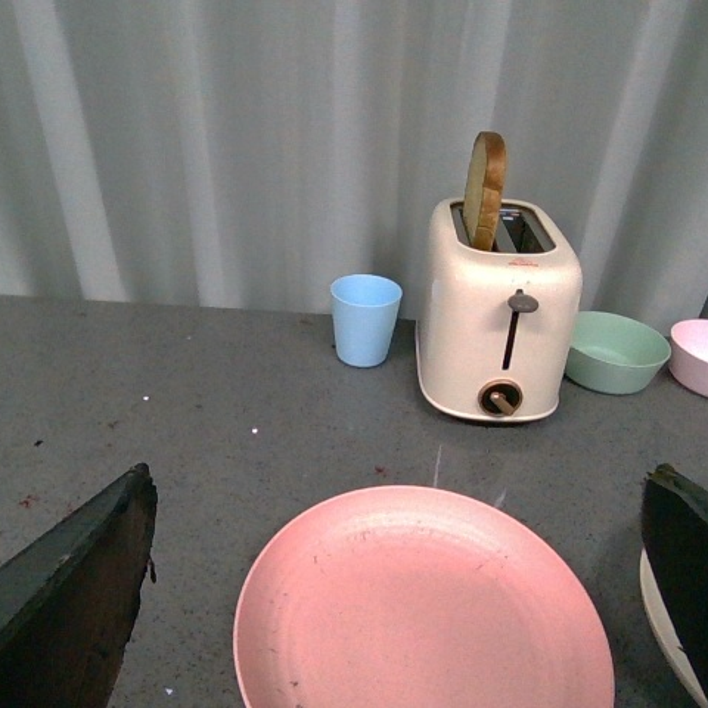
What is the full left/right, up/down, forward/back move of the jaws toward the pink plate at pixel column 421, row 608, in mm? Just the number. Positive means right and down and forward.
45, 275, 185
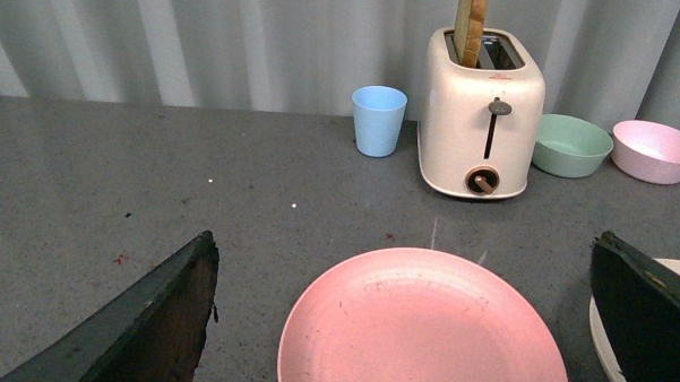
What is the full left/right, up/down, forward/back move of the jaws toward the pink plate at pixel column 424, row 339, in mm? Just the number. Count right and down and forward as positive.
48, 274, 186
